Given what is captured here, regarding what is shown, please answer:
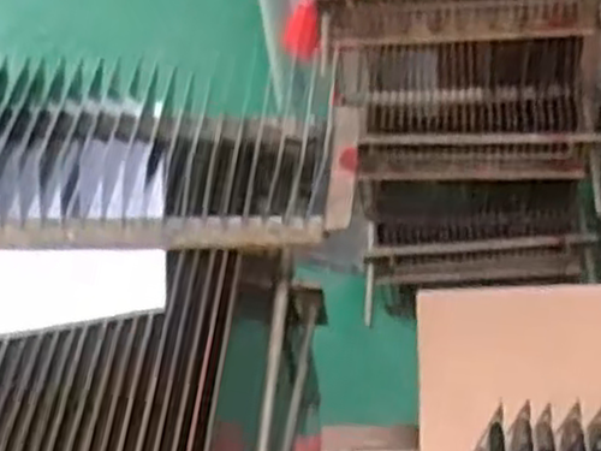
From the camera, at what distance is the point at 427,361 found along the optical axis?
0.832 meters

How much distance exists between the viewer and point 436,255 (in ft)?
5.532

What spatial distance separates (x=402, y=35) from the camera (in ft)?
4.500

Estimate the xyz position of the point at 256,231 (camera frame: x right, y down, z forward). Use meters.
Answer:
(-0.039, 0.007, 0.878)

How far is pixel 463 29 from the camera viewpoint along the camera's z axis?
136.0 cm

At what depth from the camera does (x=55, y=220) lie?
2.974 feet

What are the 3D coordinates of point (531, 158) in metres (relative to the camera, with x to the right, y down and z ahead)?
(0.377, -0.109, 1.492)

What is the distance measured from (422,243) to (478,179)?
18.1 centimetres

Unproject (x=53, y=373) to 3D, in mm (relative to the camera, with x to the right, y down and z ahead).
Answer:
(-214, 131, 833)

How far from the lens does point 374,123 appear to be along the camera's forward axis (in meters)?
1.526

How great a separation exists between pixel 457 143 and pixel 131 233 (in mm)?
757

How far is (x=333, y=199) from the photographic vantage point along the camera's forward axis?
87.6cm

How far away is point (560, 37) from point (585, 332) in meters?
0.698

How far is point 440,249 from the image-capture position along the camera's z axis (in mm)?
1685

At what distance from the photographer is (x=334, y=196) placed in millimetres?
877
